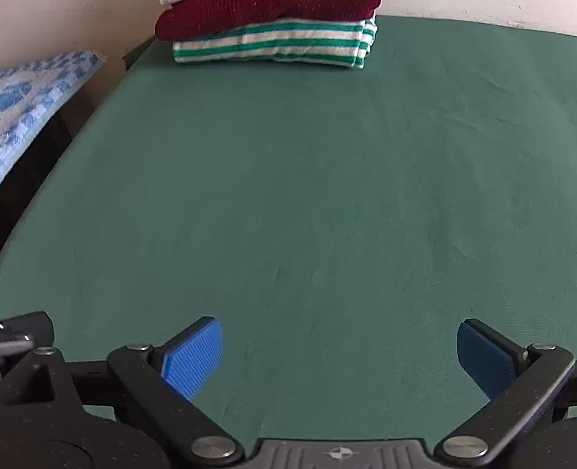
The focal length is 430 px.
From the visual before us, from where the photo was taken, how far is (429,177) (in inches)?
13.62

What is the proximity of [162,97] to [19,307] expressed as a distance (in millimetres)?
286

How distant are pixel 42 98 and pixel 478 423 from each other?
660 millimetres

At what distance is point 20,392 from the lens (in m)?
0.07

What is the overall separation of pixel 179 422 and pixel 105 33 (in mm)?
785

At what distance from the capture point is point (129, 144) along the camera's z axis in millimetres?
406

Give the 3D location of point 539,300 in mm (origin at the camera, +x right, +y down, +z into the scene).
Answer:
(171, 47, 256)

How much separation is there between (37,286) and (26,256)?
0.128ft

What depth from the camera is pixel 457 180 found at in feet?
1.12

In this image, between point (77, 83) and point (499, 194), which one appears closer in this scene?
point (499, 194)

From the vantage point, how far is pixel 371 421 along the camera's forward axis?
218 mm

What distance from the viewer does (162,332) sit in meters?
0.27

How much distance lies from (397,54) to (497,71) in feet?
0.44

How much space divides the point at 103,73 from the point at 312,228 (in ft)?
2.09

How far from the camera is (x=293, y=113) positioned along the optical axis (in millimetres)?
421

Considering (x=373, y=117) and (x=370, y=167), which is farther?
(x=373, y=117)

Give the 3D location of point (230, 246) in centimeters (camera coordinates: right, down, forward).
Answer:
(-4.2, 0.9, 31.1)

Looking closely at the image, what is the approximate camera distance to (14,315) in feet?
0.91

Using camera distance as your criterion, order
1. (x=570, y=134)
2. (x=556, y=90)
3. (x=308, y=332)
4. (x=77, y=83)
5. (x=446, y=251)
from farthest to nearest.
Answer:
(x=77, y=83) > (x=556, y=90) > (x=570, y=134) > (x=446, y=251) > (x=308, y=332)

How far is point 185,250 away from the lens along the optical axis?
12.23 inches

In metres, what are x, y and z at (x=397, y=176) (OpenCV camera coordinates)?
(0.091, -0.049, 0.350)

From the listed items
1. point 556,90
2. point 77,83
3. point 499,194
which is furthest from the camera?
point 77,83

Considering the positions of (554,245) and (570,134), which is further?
(570,134)
